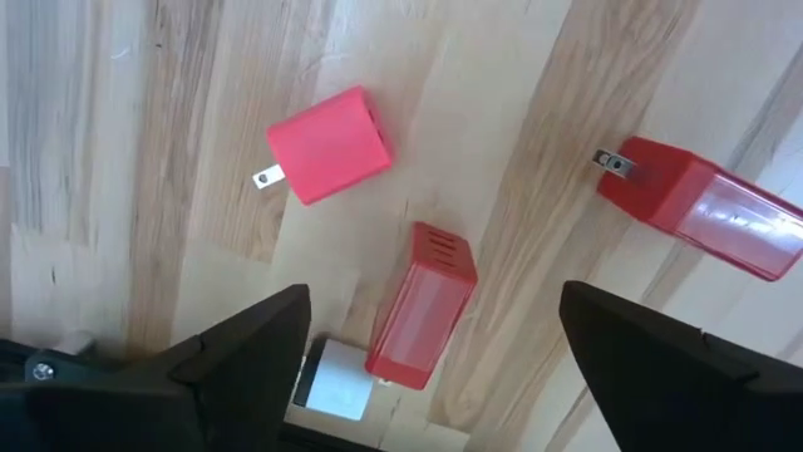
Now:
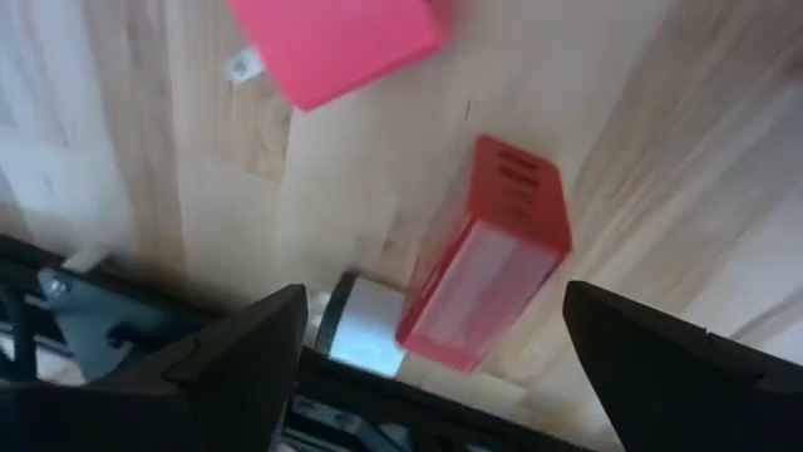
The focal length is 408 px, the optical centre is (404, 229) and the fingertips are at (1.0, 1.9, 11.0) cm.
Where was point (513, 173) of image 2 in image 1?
[438, 242]
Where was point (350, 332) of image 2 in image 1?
[326, 377]
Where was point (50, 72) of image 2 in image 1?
[93, 186]
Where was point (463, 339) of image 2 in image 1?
[415, 357]
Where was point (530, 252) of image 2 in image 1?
[452, 283]
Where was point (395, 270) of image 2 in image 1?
[358, 332]
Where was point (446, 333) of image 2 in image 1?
[403, 352]
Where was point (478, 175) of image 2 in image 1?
[416, 242]
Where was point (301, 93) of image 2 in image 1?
[307, 191]
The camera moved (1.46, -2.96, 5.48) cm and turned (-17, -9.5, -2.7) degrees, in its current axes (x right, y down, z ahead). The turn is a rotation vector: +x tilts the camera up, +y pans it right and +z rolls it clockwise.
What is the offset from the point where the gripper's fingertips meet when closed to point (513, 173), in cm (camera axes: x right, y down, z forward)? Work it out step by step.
In image 1: (438, 242)
Lens distortion: small
With the camera's turn undone = (438, 242) rotated by (17, 9.5, 2.7) degrees = (513, 120)
Shift in y = 120 - 173 = -53 px
Pixels from centre = 120 - 229 = -109 px
Depth = (focal length * move down - pixels from centre * move ahead) / shift = (408 * (-2.96) - (-109) * 5.48) / (-53) = (-1207.68 - (-597.32)) / (-53) = -610.36 / (-53) = 11.5 cm
Right of the camera = (x - centre x) * depth / focal length = (513 - 404) * 11.5 / 408 = 3.1 cm
Down from the camera = (y - centre y) * depth / focal length = (173 - 229) * 11.5 / 408 = -1.6 cm
Offset = (right, down, depth) - fingertips = (3.1, -1.6, 11.5) - (1.0, 1.9, 11.0) = (2.1, -3.5, 0.5) cm
If I closed now, would that point be between the fingertips? no
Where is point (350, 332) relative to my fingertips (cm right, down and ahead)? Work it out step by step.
In image 1: (326, 377)
Lens distortion: small
With the camera's turn undone = (326, 377) rotated by (17, 9.5, 2.7) degrees = (394, 246)
Shift in y = 246 - 332 = -86 px
Pixels from centre = 246 - 229 = 17 px
Depth = (focal length * move down - pixels from centre * move ahead) / shift = (408 * (-2.96) - 17 * 5.48) / (-86) = (-1207.68 - 93.16) / (-86) = -1300.84 / (-86) = 15.1 cm
Right of the camera = (x - centre x) * depth / focal length = (350 - 404) * 15.1 / 408 = -2.0 cm
Down from the camera = (y - centre y) * depth / focal length = (332 - 229) * 15.1 / 408 = 3.8 cm
Offset = (right, down, depth) - fingertips = (-2.0, 3.8, 15.1) - (1.0, 1.9, 11.0) = (-3.0, 1.9, 4.1) cm
If I closed now, would that point be between the fingertips? no
